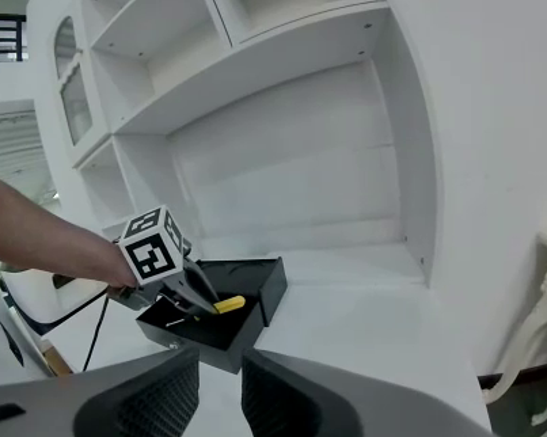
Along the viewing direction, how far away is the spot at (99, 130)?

It's 44.7 cm away.

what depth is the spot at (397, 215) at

56.6 cm or so.

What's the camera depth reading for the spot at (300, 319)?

The depth is 35.4 cm.

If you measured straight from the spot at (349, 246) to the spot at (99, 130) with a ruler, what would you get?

80.2 cm

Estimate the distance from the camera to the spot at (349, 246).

I'd estimate 61.3 cm.

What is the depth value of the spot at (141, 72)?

Close to 58.4 cm.

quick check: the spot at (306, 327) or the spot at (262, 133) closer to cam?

The nearer one is the spot at (306, 327).

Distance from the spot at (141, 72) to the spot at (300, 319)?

About 91.2 cm, straight-line.

